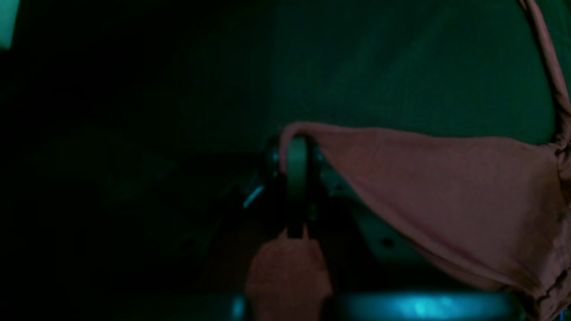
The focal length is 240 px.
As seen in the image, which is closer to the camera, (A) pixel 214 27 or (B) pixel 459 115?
(A) pixel 214 27

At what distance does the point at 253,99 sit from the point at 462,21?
257 mm

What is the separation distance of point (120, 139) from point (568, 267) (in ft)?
1.71

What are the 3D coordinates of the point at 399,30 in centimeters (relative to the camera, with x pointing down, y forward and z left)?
(-13.1, 23.8, -10.8)

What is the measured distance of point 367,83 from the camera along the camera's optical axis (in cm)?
22.7

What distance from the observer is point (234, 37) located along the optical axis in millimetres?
188

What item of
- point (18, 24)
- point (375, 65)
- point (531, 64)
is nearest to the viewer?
point (18, 24)

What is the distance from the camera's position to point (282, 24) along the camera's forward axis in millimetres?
200

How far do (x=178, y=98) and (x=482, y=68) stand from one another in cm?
32.9

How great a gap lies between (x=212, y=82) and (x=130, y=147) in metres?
0.07

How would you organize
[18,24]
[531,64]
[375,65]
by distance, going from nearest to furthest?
[18,24], [375,65], [531,64]

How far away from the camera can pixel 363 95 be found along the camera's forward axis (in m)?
0.23

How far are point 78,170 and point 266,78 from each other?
14.6 centimetres

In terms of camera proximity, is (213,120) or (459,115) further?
(459,115)

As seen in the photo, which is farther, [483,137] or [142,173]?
[483,137]

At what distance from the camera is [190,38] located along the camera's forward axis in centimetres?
17.8

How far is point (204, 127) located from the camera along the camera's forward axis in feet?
0.60

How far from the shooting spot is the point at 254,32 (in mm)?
193

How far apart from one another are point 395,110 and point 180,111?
19.4cm

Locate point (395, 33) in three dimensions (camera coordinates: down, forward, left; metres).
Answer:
(-0.128, 0.237, -0.103)

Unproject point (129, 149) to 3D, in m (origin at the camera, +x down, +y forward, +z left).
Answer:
(-0.009, 0.167, 0.111)

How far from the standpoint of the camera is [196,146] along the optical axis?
18.1 centimetres

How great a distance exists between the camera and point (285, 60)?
0.20 m
